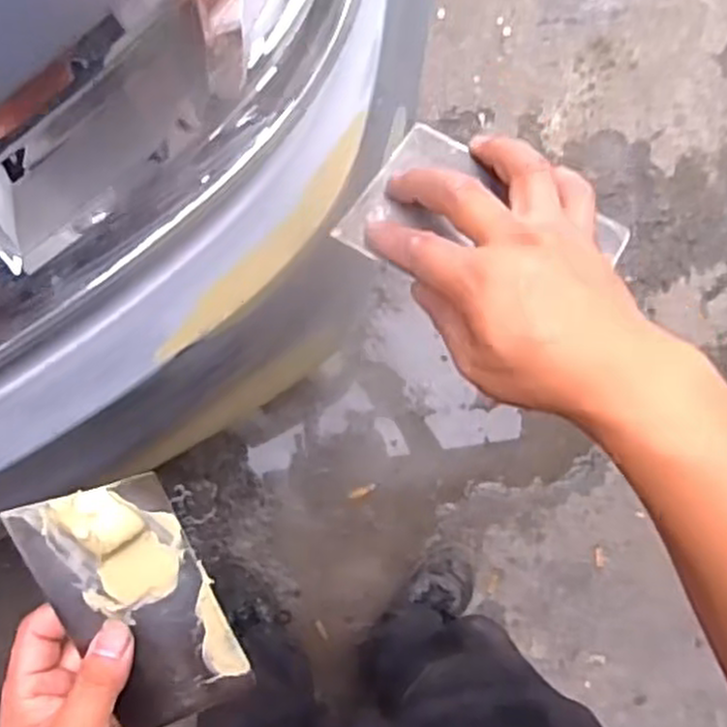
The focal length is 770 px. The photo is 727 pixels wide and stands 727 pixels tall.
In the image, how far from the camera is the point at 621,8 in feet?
4.342

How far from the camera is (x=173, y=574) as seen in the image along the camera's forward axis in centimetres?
36.1

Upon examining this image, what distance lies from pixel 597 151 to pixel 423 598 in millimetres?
733

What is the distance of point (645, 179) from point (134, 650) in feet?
3.814

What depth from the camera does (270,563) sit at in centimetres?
123.7

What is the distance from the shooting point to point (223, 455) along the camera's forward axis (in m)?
1.248

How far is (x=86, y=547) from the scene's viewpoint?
0.343 metres

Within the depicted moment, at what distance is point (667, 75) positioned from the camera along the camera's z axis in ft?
4.318

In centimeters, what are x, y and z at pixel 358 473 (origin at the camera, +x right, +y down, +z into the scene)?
(-1.3, 18.8, 125.1)

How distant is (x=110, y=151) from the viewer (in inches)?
16.44

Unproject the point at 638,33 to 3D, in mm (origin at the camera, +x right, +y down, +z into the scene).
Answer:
(401, -479, 1321)

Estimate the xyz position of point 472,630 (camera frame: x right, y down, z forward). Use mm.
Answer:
(112, 284, 794)

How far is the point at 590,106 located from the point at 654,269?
0.270 metres

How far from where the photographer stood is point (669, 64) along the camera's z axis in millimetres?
1319

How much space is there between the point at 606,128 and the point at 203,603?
1.134 meters

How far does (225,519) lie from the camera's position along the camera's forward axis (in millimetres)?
1234

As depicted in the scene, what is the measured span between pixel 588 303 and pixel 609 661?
3.623 ft
